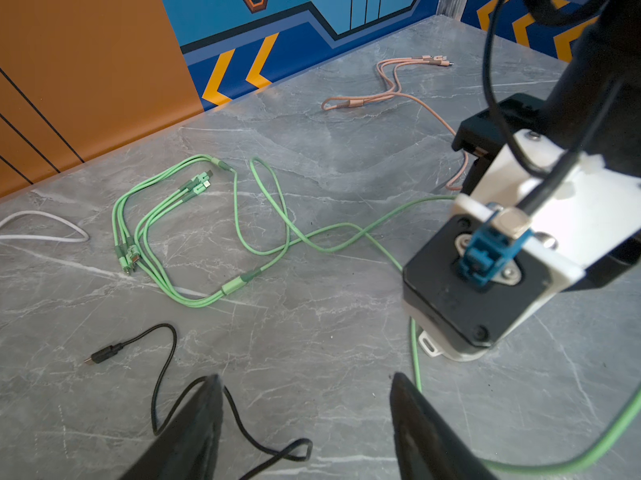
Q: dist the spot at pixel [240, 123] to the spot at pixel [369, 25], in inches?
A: ~14.2 inches
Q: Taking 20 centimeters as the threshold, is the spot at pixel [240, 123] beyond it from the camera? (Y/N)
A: Y
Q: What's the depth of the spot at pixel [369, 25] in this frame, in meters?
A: Maybe 0.548 meters.
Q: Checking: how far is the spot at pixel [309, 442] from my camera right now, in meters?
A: Looks like 0.203 meters.
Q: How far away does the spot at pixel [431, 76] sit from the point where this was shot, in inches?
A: It's roughly 18.1 inches from the lens.
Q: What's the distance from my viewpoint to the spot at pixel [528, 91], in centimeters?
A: The camera is 42.7 centimeters from the spot at pixel [528, 91].
